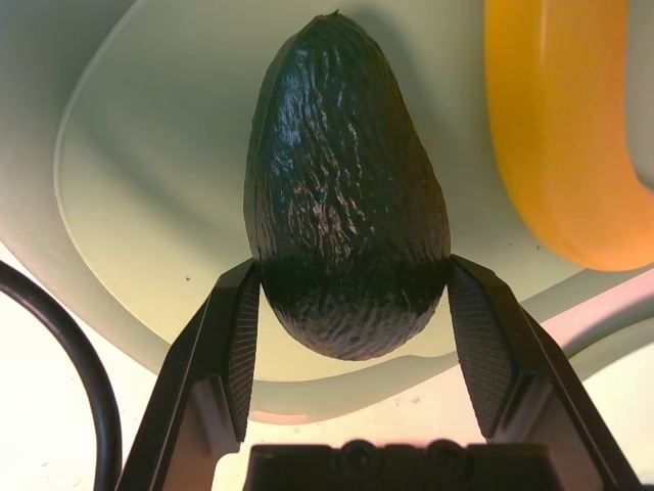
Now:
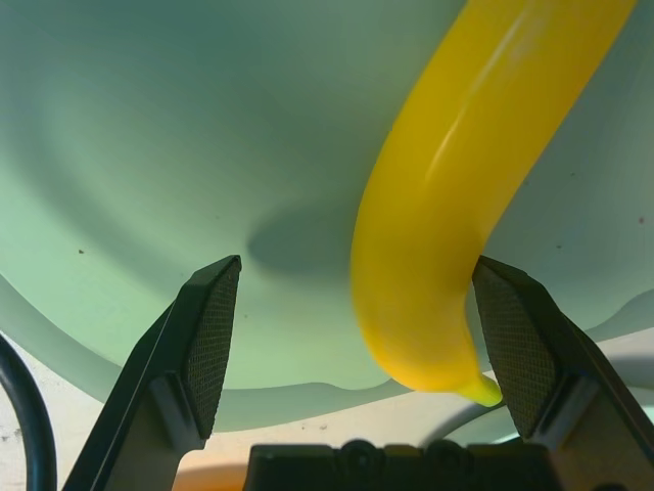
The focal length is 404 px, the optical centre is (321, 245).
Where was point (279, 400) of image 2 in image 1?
[372, 380]
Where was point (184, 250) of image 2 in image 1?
hidden
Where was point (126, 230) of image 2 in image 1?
[221, 252]
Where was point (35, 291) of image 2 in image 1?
[153, 320]
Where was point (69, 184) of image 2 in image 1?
[171, 223]
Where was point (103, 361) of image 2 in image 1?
hidden
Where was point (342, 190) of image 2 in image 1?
hidden
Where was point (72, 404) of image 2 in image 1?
hidden
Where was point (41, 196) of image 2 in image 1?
[150, 238]
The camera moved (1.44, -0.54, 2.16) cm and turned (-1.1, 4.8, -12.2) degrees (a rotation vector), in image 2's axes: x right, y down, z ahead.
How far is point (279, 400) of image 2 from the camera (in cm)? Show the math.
In image 1: (372, 380)
Lens distortion: small
Corrected for the turn = (372, 380) rotated by (1.1, -4.8, 12.2) degrees = (309, 375)
Parallax in x = 309 − 279 = 30 px
Pixels from centre = 309 − 321 = -12 px
Depth = (focal length × move right − pixels from centre × move ahead) / parallax = (404 × 1.44 − (-12) × 2.16) / 30 = (581.76 − (-25.92)) / 30 = 607.68 / 30 = 20.3 cm
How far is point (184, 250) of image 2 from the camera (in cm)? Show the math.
In image 1: hidden, so can't triangulate
Depth by eye ≈ 14.6 cm
